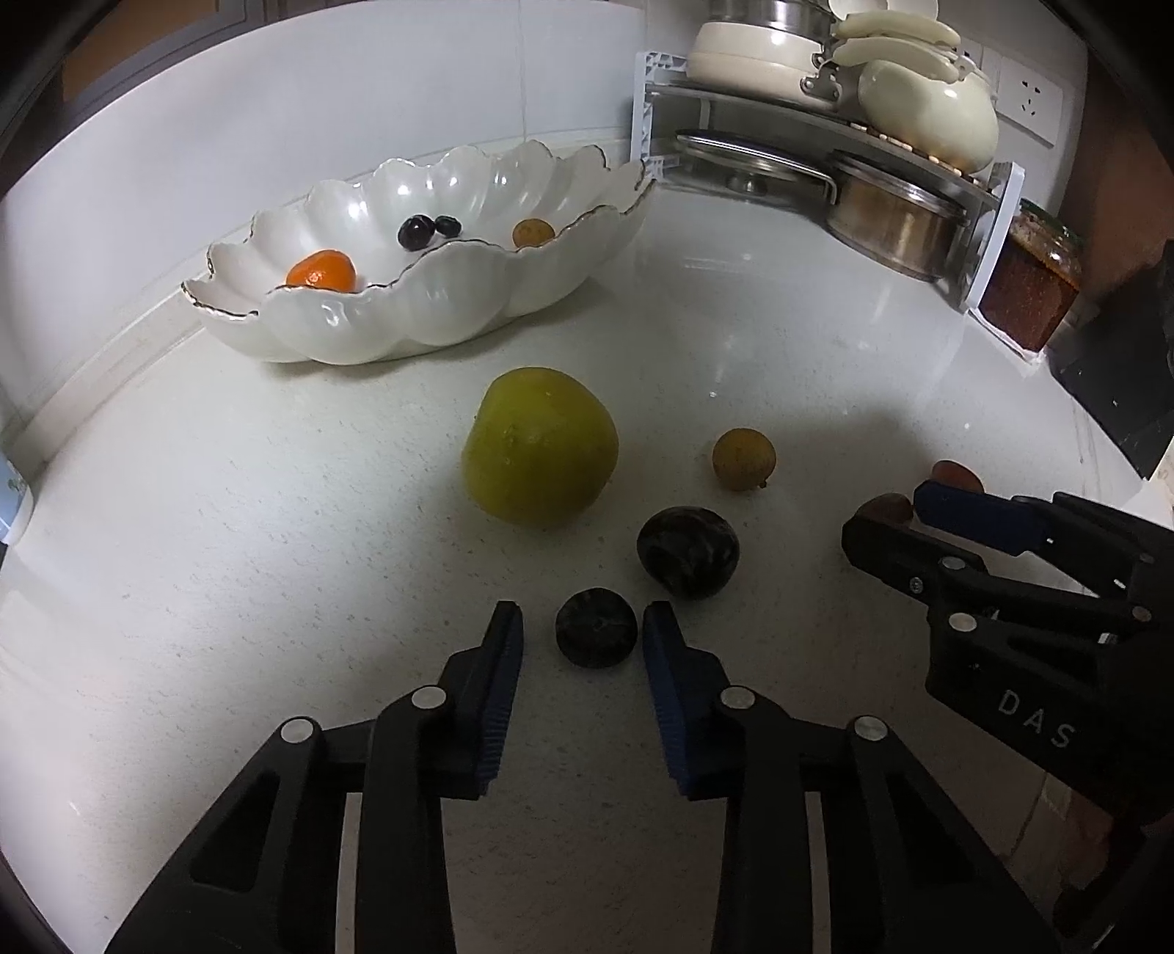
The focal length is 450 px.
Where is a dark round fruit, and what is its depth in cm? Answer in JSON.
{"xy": [687, 548], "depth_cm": 11.9}
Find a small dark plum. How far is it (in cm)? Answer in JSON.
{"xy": [417, 230], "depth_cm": 25.9}
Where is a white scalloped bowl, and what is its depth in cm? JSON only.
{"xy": [430, 299], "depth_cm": 14.6}
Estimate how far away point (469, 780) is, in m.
0.062
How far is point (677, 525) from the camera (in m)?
0.122
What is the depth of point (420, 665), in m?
0.118
